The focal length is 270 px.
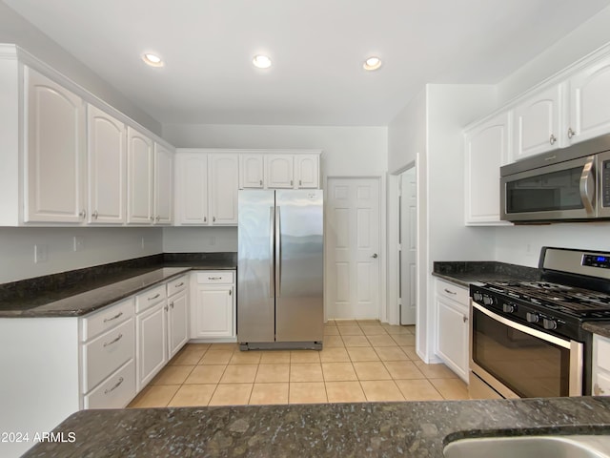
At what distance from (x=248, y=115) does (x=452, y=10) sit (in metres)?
2.29

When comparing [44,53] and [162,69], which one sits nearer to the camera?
[44,53]

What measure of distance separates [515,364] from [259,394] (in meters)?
1.80

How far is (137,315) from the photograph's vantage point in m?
2.07

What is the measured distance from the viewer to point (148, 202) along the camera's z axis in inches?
109

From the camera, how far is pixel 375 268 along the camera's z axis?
384 cm

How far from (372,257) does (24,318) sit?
339cm

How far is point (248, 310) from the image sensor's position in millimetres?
2934

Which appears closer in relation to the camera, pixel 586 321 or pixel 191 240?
pixel 586 321

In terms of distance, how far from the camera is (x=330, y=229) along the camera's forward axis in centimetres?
380

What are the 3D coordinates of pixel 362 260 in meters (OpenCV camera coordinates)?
(0.81, 0.43, 3.83)

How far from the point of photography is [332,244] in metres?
3.80

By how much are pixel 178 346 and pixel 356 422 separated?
271cm

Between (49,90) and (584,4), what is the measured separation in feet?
10.8

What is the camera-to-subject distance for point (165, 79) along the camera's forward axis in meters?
2.52

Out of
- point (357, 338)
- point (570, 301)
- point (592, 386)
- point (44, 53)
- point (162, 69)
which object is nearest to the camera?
point (592, 386)

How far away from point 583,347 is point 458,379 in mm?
1422

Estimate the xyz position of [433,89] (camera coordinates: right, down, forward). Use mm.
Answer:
(1226, -1336, 2625)

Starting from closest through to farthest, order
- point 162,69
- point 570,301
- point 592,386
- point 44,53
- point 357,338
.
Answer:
point 592,386 → point 570,301 → point 44,53 → point 162,69 → point 357,338

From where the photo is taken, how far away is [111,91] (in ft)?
8.61

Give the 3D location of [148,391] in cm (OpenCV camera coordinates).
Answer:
(-130, 135, 227)

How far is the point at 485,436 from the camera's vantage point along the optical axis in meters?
0.55
